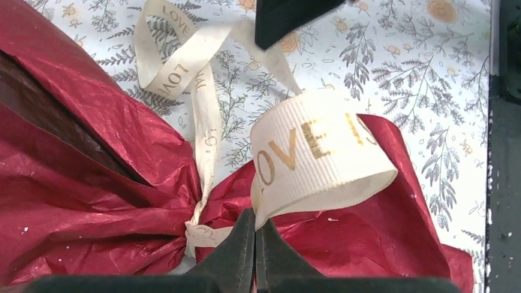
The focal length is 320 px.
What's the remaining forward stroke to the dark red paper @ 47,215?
7 mm
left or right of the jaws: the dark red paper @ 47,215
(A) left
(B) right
A
